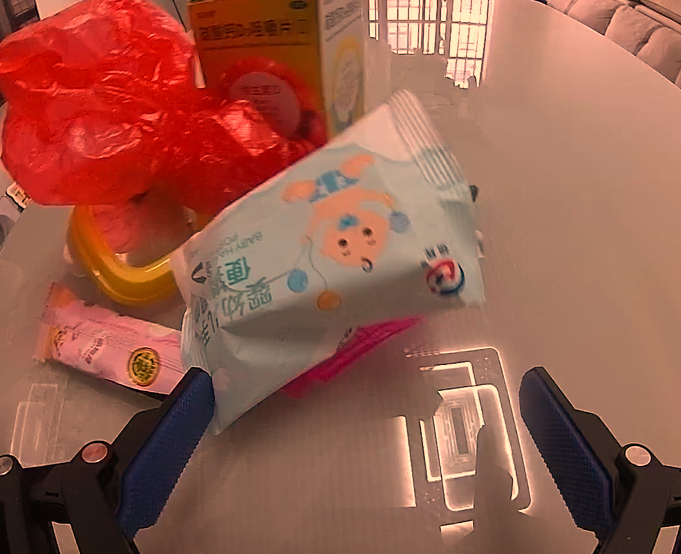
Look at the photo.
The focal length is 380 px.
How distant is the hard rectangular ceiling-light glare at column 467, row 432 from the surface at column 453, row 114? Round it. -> 23 cm
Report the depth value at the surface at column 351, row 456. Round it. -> 12 cm
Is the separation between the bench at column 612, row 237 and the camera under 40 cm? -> Yes
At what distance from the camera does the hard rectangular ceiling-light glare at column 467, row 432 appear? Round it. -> 12 cm
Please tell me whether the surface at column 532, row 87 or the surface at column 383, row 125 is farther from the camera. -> The surface at column 532, row 87
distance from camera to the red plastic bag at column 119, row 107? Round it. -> 11 cm
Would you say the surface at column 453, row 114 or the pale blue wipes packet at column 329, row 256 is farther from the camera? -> The surface at column 453, row 114
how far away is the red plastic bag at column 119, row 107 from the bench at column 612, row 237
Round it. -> 25 cm
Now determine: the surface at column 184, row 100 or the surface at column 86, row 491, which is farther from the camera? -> The surface at column 184, row 100
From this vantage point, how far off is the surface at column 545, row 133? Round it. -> 24 cm
